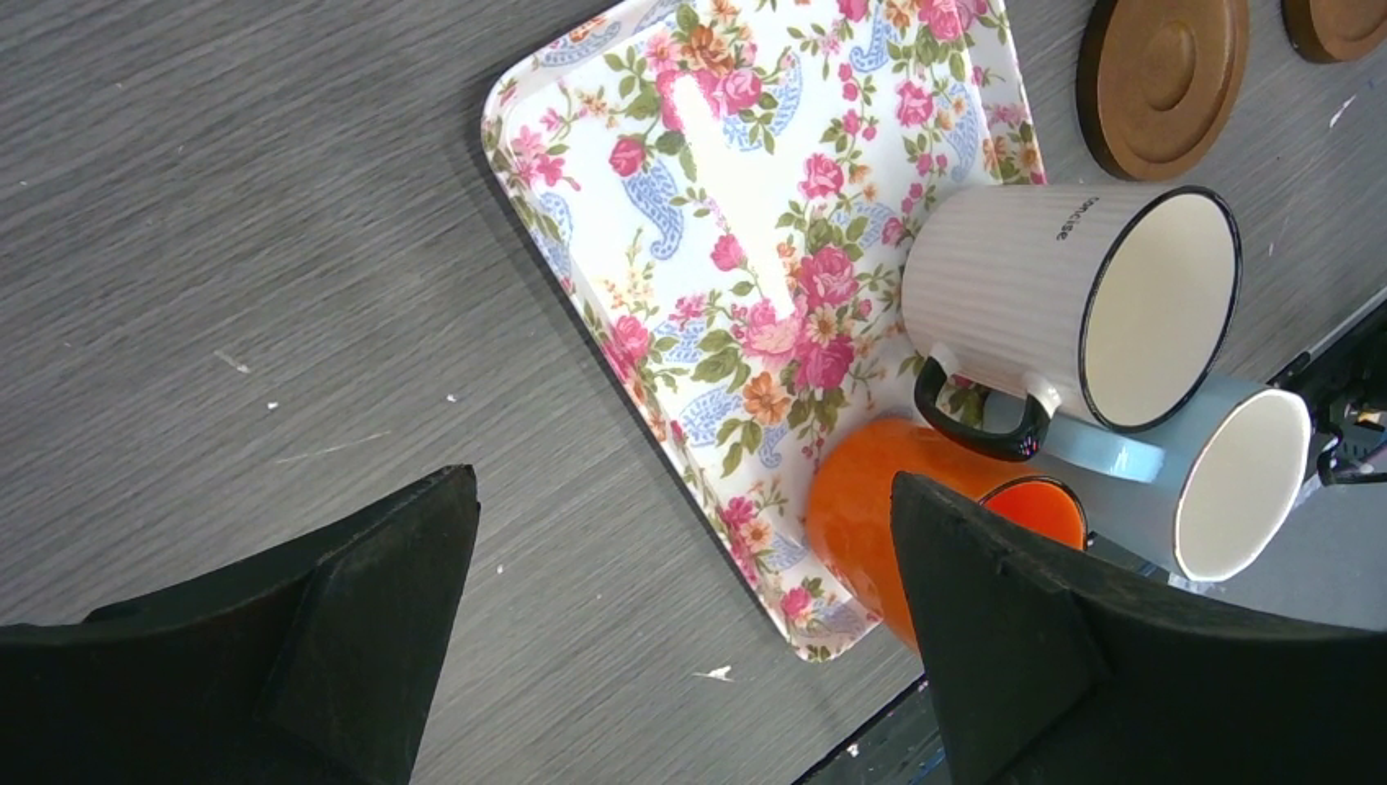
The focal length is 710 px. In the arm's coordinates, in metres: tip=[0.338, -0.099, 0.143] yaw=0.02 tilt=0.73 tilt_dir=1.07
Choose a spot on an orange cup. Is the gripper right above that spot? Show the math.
Orange cup: pixel (893, 448)
Where the gripper would land: (544, 365)
Offset right in the picture ≈ 0.139 m
Offset up in the picture ≈ -0.043 m
Picture right, in the arm's axes = (cos(yaw), sin(yaw)) = (cos(0.02), sin(0.02)) = (1.000, 0.020)
Picture up, in the arm's axes = (-sin(yaw), cos(yaw)) = (-0.020, 1.000)
Move = offset right · picture right + offset up · picture up = 0.139 · (1.000, 0.020) + (-0.043) · (-0.020, 1.000) = (0.140, -0.040) m
Goal = tip + move = (0.338, -0.099) + (0.140, -0.040) = (0.478, -0.139) m
Distance to move = √(0.140² + (-0.040)²) = 0.146 m
Lined up (within 0.02 m)? 0.146 ≥ 0.02, so no
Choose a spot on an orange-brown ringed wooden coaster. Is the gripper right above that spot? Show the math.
Orange-brown ringed wooden coaster: pixel (1163, 56)
Where the gripper would land: (544, 365)
Offset right in the picture ≈ 0.309 m
Offset up in the picture ≈ 0.129 m
Picture right, in the arm's axes = (cos(yaw), sin(yaw)) = (cos(0.02), sin(0.02)) = (1.000, 0.020)
Picture up, in the arm's axes = (-sin(yaw), cos(yaw)) = (-0.020, 1.000)
Move = offset right · picture right + offset up · picture up = 0.309 · (1.000, 0.020) + 0.129 · (-0.020, 1.000) = (0.306, 0.135) m
Goal = tip + move = (0.338, -0.099) + (0.306, 0.135) = (0.644, 0.036) m
Distance to move = √(0.306² + 0.135²) = 0.334 m
Lined up (within 0.02 m)? 0.334 ≥ 0.02, so no
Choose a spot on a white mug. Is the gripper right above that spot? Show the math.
White mug: pixel (1072, 278)
Where the gripper would land: (544, 365)
Offset right in the picture ≈ 0.158 m
Offset up in the picture ≈ 0.034 m
Picture right, in the arm's axes = (cos(yaw), sin(yaw)) = (cos(0.02), sin(0.02)) = (1.000, 0.020)
Picture up, in the arm's axes = (-sin(yaw), cos(yaw)) = (-0.020, 1.000)
Move = offset right · picture right + offset up · picture up = 0.158 · (1.000, 0.020) + 0.034 · (-0.020, 1.000) = (0.157, 0.037) m
Goal = tip + move = (0.338, -0.099) + (0.157, 0.037) = (0.495, -0.062) m
Distance to move = √(0.157² + 0.037²) = 0.161 m
Lined up (within 0.02 m)? 0.161 ≥ 0.02, so no
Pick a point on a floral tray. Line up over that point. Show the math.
Floral tray: pixel (864, 94)
Where the gripper would land: (544, 365)
Offset right in the picture ≈ 0.132 m
Offset up in the picture ≈ 0.100 m
Picture right, in the arm's axes = (cos(yaw), sin(yaw)) = (cos(0.02), sin(0.02)) = (1.000, 0.020)
Picture up, in the arm's axes = (-sin(yaw), cos(yaw)) = (-0.020, 1.000)
Move = offset right · picture right + offset up · picture up = 0.132 · (1.000, 0.020) + 0.100 · (-0.020, 1.000) = (0.130, 0.103) m
Goal = tip + move = (0.338, -0.099) + (0.130, 0.103) = (0.468, 0.004) m
Distance to move = √(0.130² + 0.103²) = 0.166 m
Already lined up (within 0.02 m)? 0.166 ≥ 0.02, so no
